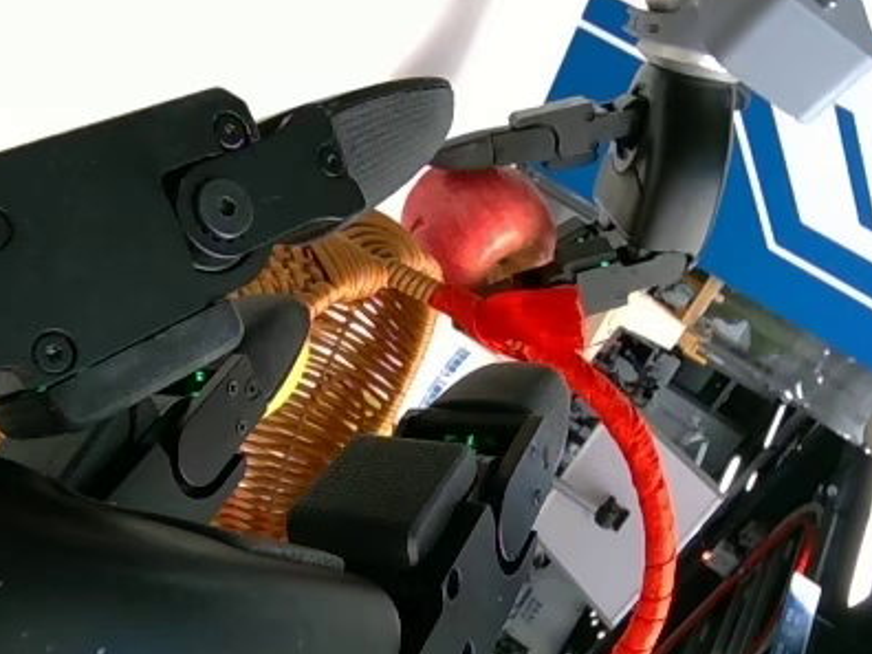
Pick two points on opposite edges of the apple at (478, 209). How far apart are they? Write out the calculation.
Physical size ~ 5.2 cm
Edges: (478, 170), (478, 282)
Size in pixels = 282 - 170 = 112 px
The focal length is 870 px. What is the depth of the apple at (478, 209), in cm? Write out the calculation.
Distance = focal length * physical size / size in pixels = 870 * 5.2 / 112 = 40.4 cm
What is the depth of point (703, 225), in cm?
38.0
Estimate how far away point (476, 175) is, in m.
0.405
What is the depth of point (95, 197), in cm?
7.9
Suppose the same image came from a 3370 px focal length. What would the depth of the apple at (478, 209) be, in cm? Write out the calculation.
Distance = focal length * physical size / size in pixels = 3370 * 5.2 / 112 = 156.5 cm
